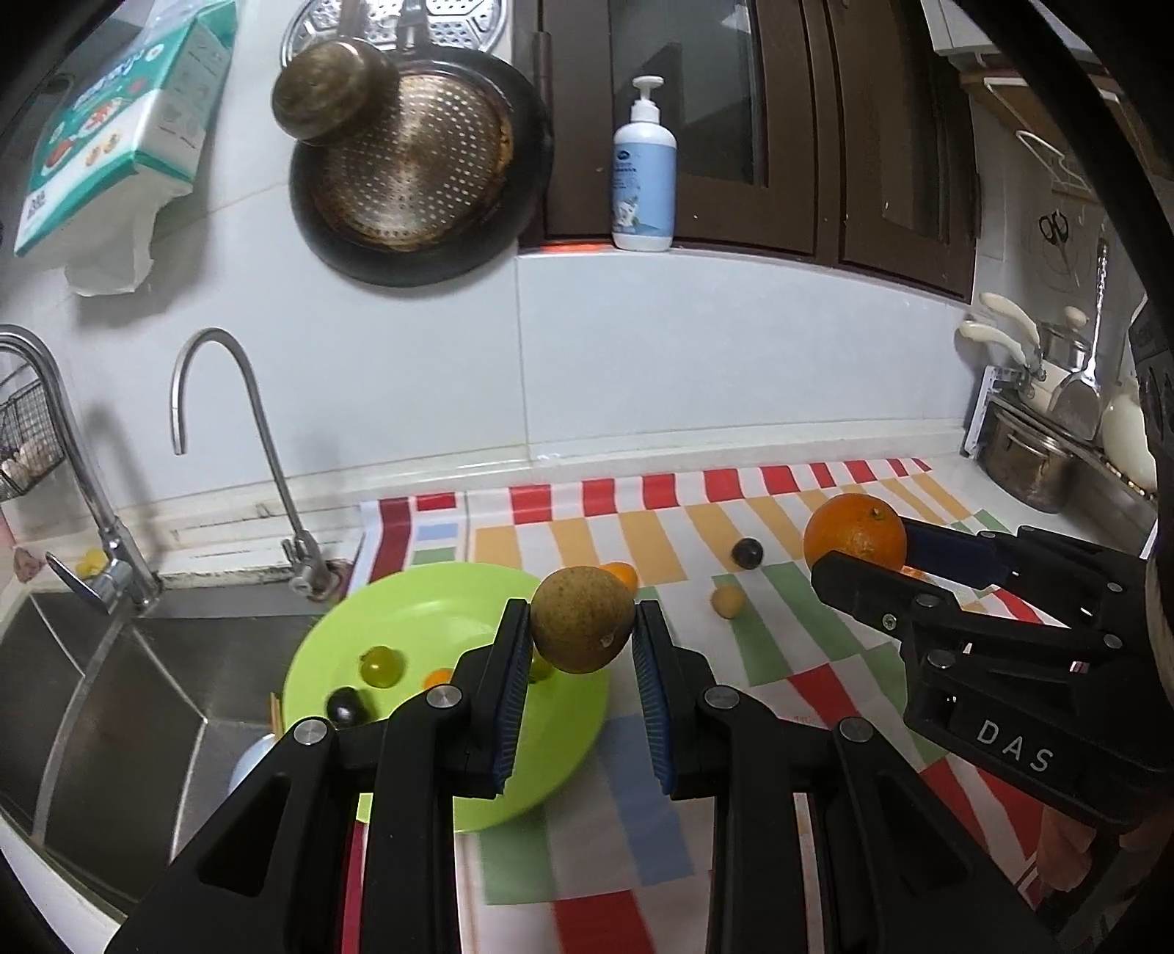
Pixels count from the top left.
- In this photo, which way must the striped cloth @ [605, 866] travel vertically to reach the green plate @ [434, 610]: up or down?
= up
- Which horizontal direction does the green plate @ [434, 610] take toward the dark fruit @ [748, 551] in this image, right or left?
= right
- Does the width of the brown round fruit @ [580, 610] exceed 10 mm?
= yep
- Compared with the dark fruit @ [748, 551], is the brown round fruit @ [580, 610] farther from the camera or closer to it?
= closer
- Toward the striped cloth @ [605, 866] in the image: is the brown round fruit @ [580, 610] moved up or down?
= down
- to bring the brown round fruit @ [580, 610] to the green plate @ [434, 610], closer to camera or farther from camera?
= farther
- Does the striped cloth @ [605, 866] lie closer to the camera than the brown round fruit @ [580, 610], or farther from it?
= farther
